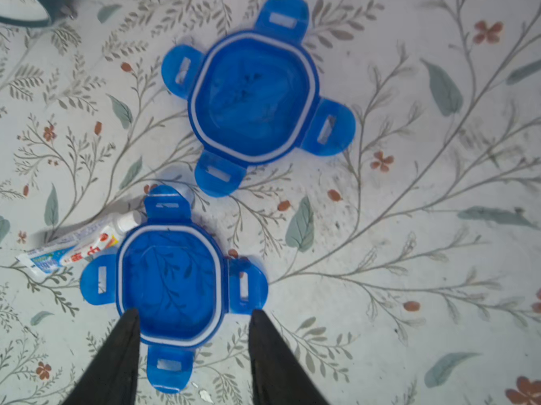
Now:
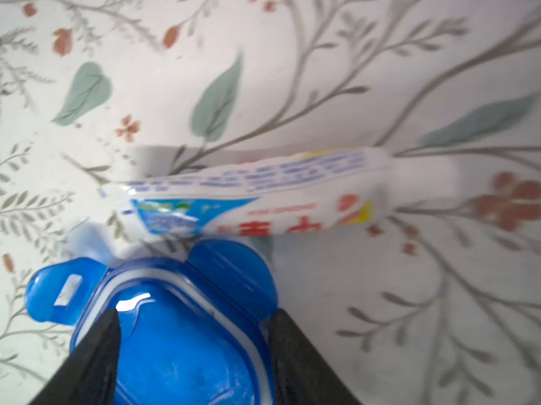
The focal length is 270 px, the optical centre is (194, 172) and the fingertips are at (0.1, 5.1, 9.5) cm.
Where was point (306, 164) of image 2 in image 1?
[94, 224]
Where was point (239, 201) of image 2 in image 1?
[71, 247]
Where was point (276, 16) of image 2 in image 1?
[59, 165]
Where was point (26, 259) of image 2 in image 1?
out of view
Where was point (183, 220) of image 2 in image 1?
[51, 261]
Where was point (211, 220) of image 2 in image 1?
[61, 258]
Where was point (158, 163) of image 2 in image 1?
[39, 242]
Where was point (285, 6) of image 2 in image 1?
[61, 161]
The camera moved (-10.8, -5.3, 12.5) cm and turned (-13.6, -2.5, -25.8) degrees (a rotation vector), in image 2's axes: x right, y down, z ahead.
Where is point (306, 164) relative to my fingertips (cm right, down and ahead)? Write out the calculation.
Match in image 1: (94, 224)
Lens distortion: small
With the camera's turn undone = (94, 224) rotated by (13.6, 2.5, 25.8) degrees = (108, 116)
Disparity in x = 108 − 306 = -198 px
Pixels from centre = 108 − 194 = -86 px
Depth = (focal length × move right − pixels from centre × move ahead) ÷ disparity = (270 × (-10.8) − (-86) × 12.5) ÷ (-198) = (-2916 − (-1075)) ÷ (-198) = -1841 ÷ (-198) = 9.3 cm
Right of the camera = (x − centre x) × depth ÷ focal length = (306 − 194) × 9.3 ÷ 270 = 3.9 cm
Down from the camera = (y − centre y) × depth ÷ focal length = (164 − 172) × 9.3 ÷ 270 = -0.3 cm
Offset = (right, down, depth) − fingertips = (3.9, -0.3, 9.3) − (0.1, 5.1, 9.5) = (3.8, -5.4, -0.2) cm
Between the fingers? no
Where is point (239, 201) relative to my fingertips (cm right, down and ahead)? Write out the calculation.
Match in image 1: (71, 247)
Lens distortion: small
With the camera's turn undone = (71, 247) rotated by (13.6, 2.5, 25.8) degrees = (80, 127)
Disparity in x = 80 − 239 = -159 px
Pixels from centre = 80 − 194 = -114 px
Depth = (focal length × move right − pixels from centre × move ahead) ÷ disparity = (270 × (-10.8) − (-114) × 12.5) ÷ (-159) = (-2916 − (-1425)) ÷ (-159) = -1491 ÷ (-159) = 9.4 cm
Right of the camera = (x − centre x) × depth ÷ focal length = (239 − 194) × 9.4 ÷ 270 = 1.6 cm
Down from the camera = (y − centre y) × depth ÷ focal length = (201 − 172) × 9.4 ÷ 270 = 1.0 cm
Offset = (right, down, depth) − fingertips = (1.6, 1.0, 9.4) − (0.1, 5.1, 9.5) = (1.5, -4.1, -0.1) cm
Between the fingers? no
